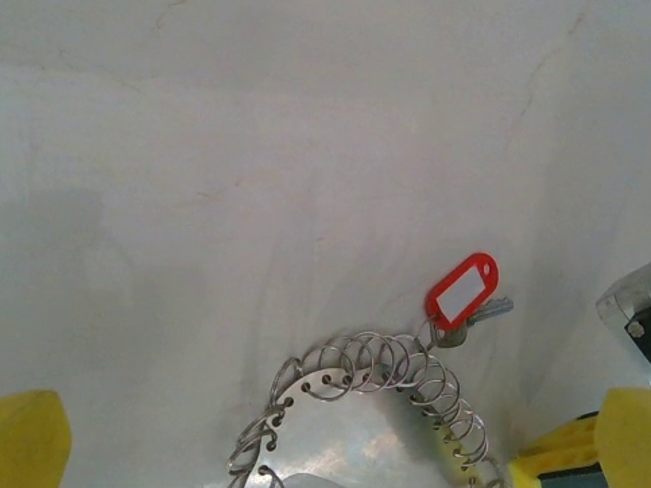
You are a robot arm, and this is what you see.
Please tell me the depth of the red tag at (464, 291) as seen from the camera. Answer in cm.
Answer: ~25.7 cm.
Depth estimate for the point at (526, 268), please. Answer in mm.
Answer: ~280 mm.
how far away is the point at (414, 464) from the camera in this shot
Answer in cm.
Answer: ~25.3 cm.
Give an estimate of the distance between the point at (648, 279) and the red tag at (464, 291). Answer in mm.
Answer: ~80 mm.
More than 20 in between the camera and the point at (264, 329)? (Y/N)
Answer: N.
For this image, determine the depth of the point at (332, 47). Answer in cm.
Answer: ~22.3 cm.
